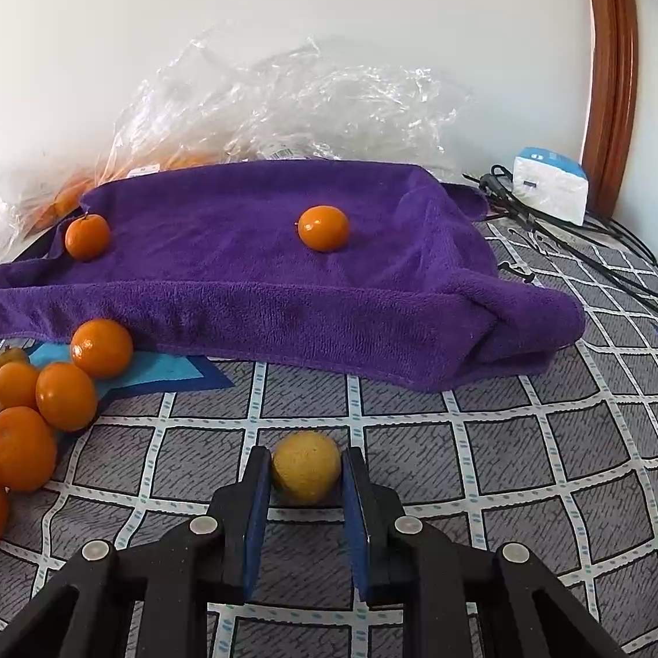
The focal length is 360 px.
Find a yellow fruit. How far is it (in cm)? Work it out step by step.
Location: (306, 459)
Edge pixels: (282, 489), (332, 439)
Size in the image = sqrt((332 - 282)^2 + (489 - 439)^2) = 71 px
True size: about 2.3 cm
Distance = focal length * true size / size in the image = 360 * 2.3 / 71 = 11.7 cm
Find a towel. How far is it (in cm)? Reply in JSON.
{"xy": [206, 266], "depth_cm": 22.4}
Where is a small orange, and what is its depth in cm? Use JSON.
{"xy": [20, 449], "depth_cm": 11.2}
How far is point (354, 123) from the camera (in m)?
0.330
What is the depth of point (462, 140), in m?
0.384
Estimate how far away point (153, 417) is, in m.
0.151
